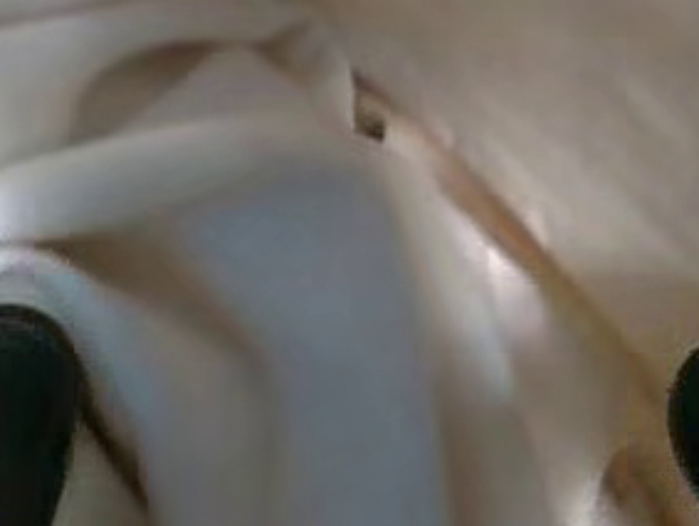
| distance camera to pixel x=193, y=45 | 121 millimetres |
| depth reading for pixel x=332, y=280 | 107 millimetres |
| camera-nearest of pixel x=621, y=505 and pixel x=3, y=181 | pixel x=3, y=181 |
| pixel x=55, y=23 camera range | 109 millimetres |
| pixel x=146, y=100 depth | 115 millimetres |
